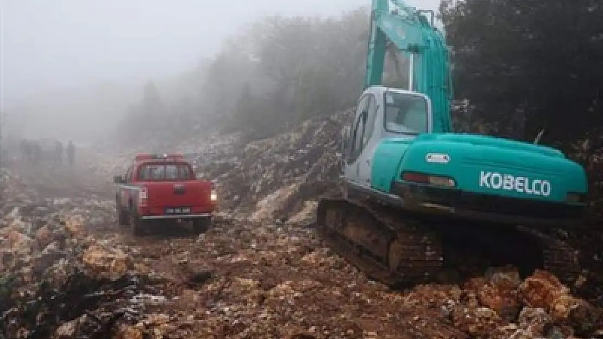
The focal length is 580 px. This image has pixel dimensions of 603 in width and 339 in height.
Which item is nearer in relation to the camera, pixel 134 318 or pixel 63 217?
pixel 134 318

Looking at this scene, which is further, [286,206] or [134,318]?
[286,206]

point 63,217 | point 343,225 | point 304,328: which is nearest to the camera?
point 304,328

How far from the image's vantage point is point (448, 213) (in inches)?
276

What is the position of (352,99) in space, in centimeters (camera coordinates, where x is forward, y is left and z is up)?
(2666, -233, 321)

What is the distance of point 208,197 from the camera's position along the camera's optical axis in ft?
42.6

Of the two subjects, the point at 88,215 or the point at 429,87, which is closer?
the point at 429,87

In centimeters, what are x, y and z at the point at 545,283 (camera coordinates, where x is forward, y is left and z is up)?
(664, -278, -131)

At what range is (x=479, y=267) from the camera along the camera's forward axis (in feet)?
27.3

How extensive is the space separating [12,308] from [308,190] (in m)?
8.35

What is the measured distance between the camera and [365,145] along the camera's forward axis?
9367mm

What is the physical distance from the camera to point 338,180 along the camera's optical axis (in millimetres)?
15938

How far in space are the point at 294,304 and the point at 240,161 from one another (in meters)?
16.4

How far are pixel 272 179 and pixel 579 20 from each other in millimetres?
10025

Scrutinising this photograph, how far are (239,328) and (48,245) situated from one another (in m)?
7.47

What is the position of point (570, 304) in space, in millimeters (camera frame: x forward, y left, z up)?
(6281, -2904, -1459)

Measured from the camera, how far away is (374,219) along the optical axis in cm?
846

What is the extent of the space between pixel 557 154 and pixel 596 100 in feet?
17.7

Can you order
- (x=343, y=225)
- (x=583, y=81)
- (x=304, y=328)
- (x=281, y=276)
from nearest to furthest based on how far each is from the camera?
1. (x=304, y=328)
2. (x=281, y=276)
3. (x=343, y=225)
4. (x=583, y=81)

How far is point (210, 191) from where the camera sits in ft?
42.7

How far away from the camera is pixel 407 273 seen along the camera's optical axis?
7.34 meters

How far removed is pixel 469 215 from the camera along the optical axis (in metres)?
7.02

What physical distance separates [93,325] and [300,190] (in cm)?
920
